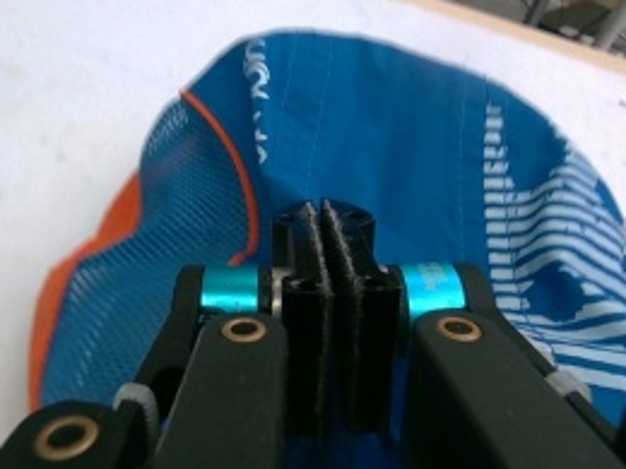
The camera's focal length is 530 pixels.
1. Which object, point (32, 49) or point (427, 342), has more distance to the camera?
Point (32, 49).
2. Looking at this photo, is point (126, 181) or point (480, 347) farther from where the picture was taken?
Point (126, 181).
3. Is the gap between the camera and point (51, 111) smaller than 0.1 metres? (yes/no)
No.
